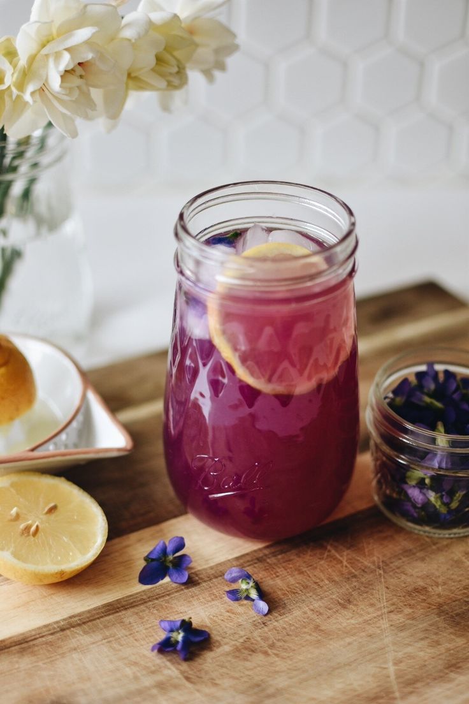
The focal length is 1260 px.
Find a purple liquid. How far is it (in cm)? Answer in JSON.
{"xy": [257, 430], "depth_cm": 59.4}
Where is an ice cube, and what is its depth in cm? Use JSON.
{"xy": [290, 238], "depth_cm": 60.7}
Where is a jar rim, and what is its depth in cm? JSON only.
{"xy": [262, 264], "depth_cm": 56.4}
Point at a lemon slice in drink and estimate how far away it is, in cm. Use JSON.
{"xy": [283, 326], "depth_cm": 57.2}
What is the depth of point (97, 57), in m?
0.578
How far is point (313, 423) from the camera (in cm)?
60.0
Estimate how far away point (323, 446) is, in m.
0.611
